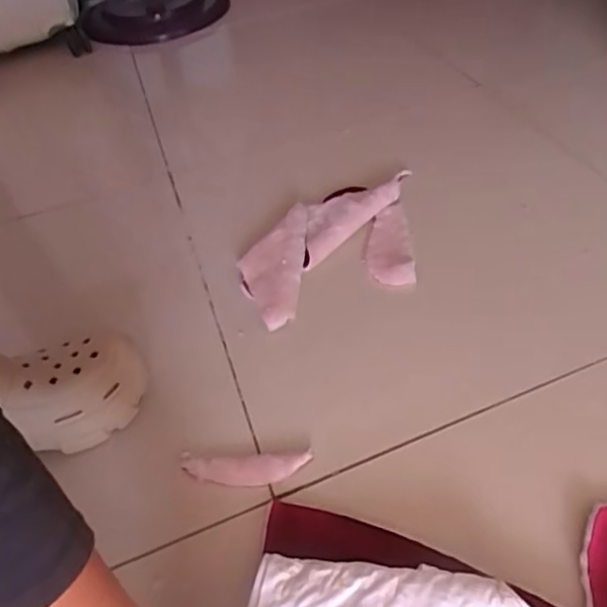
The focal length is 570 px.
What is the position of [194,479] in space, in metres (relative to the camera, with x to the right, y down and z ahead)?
(-0.102, 0.165, 0.568)

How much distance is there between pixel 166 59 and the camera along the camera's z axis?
1.355m

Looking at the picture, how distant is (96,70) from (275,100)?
43.4 cm

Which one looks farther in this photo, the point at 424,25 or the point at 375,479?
the point at 424,25

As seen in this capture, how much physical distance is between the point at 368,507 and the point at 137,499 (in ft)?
0.708

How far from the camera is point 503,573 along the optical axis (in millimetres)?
469

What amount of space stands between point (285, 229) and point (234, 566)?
0.389 meters

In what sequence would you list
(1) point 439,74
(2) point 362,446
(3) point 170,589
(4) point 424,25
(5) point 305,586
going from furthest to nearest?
(4) point 424,25 > (1) point 439,74 > (2) point 362,446 > (3) point 170,589 > (5) point 305,586

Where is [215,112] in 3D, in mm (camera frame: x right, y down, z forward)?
(-229, -502, 1463)

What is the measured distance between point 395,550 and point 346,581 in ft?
0.186

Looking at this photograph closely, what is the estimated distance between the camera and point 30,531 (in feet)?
1.089

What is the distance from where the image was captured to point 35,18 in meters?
1.045

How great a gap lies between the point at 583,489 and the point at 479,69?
2.636ft

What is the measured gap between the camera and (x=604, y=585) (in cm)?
44.9

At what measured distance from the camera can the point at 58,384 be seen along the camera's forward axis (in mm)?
554

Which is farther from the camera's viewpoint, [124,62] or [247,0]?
[247,0]

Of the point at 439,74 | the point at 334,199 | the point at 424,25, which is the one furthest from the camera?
the point at 424,25

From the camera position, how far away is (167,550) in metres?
0.533

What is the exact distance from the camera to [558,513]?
497mm

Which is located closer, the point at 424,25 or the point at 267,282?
the point at 267,282

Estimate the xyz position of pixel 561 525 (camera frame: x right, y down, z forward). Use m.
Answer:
(0.219, 0.185, 0.489)

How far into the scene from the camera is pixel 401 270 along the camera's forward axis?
27.36 inches

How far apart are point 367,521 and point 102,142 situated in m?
1.040
